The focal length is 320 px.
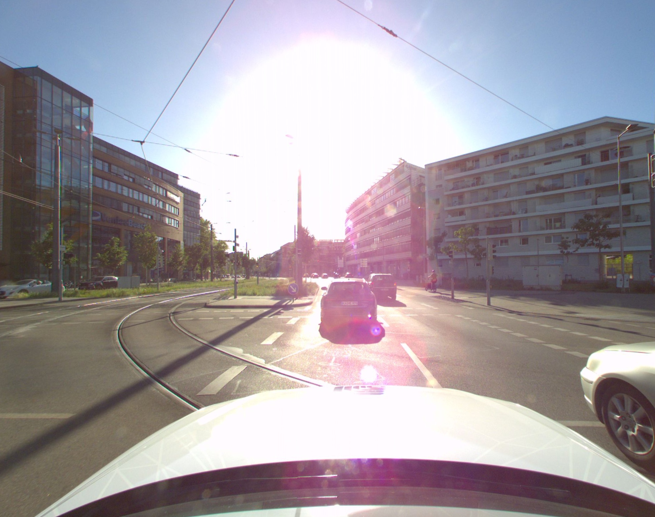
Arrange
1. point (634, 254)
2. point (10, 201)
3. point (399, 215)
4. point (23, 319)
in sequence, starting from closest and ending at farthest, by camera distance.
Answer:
point (23, 319), point (634, 254), point (10, 201), point (399, 215)

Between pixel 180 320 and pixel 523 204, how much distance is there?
5063cm

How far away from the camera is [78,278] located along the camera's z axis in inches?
2038

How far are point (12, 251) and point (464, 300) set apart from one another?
57315 mm

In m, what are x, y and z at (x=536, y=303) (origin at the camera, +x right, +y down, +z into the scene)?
(11.00, 2.35, 15.90)

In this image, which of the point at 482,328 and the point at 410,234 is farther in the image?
the point at 410,234

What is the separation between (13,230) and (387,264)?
2515 inches

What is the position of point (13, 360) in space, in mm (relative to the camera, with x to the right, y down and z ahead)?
(-5573, 1818, 6301)

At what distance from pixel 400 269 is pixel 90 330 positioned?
64886mm

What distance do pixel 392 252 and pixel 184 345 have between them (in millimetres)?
67502

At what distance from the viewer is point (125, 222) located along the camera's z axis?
6608 cm

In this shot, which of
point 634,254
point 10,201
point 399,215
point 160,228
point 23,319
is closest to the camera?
point 23,319

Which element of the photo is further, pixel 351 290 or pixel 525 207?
pixel 525 207

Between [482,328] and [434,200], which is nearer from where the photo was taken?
[482,328]

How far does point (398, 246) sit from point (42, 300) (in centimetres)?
5743

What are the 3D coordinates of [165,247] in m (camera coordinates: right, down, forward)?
(-37.54, -2.54, 80.11)

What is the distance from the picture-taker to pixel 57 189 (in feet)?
86.5

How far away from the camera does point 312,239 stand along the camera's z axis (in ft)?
118

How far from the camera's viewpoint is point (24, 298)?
24.7 meters

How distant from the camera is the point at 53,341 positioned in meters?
8.22

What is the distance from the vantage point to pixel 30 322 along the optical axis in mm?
12436

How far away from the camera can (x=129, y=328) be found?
33.3 ft

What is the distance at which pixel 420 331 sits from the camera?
8.38 m
